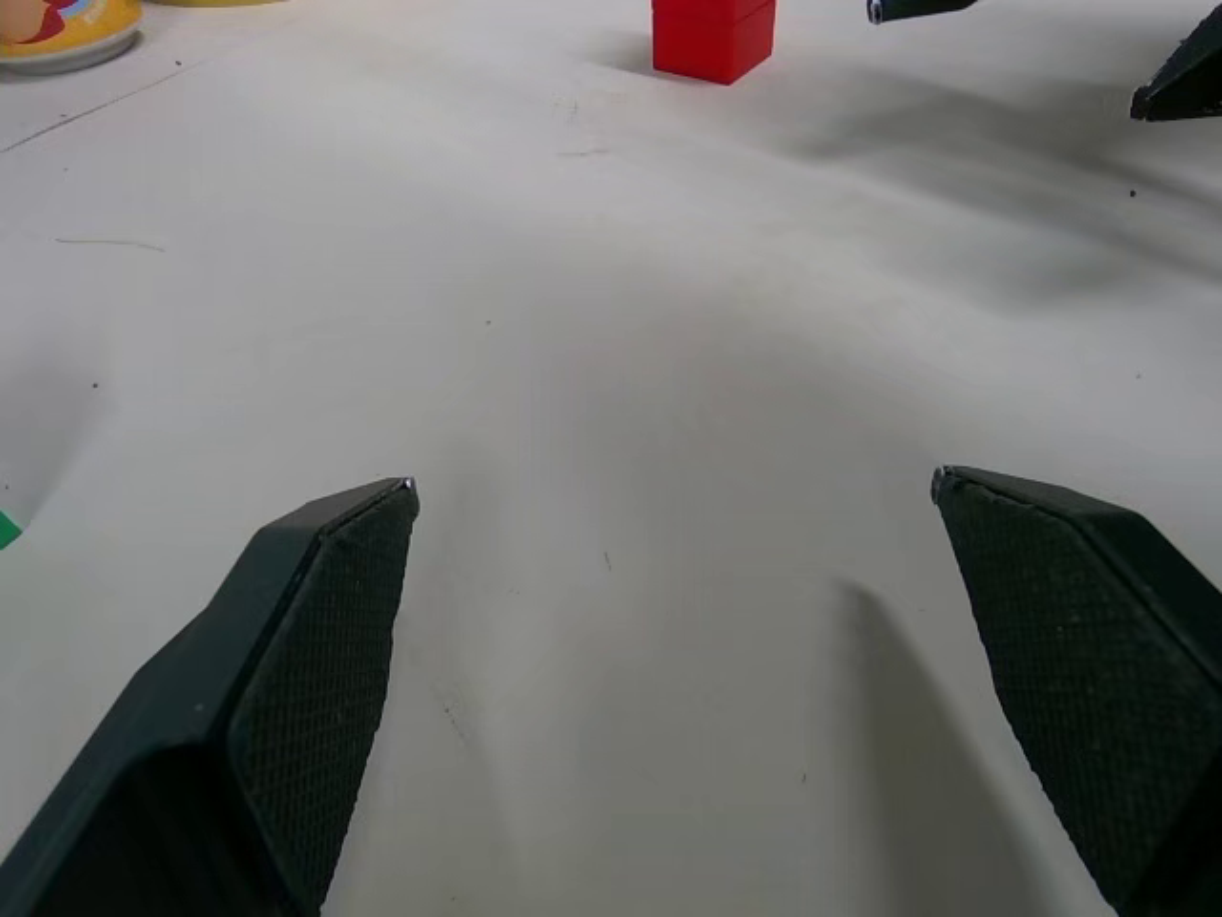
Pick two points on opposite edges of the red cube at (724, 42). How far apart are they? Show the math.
Physical span ≈ 4.2 cm
Opposite edges: (655, 42), (772, 42)
Span in the image = 772 - 655 = 117 px
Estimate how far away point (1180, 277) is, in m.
0.17
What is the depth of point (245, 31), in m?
0.33
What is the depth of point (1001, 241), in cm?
18.1
